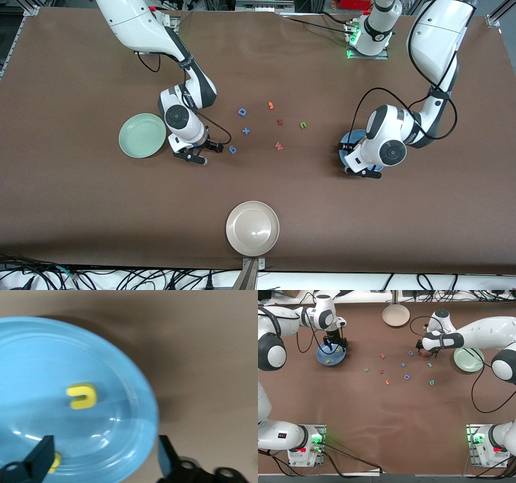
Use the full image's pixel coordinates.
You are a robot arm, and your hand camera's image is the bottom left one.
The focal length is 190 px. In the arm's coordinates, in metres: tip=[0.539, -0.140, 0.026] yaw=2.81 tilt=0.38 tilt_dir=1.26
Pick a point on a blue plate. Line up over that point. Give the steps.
Blue plate: at (6, 363)
Where the gripper would land: (107, 419)
Offset right in the picture ≈ -0.085 m
Offset up in the picture ≈ 0.065 m
Picture right, in the arm's axes = (cos(yaw), sin(yaw)) = (cos(2.81), sin(2.81)) = (-0.946, 0.326)
Picture up, in the arm's axes = (-sin(yaw), cos(yaw)) = (-0.326, -0.946)
Move = offset right × picture right + offset up × picture up = -0.085 × (-0.946, 0.326) + 0.065 × (-0.326, -0.946) = (0.059, -0.089) m
Target = tip + move = (0.539, -0.140) + (0.059, -0.089) = (0.598, -0.229) m
Distance to move = √(0.059² + (-0.089)²) = 0.107 m
Lined up before moving (within 0.02 m)? 0.107 ≥ 0.02, so no
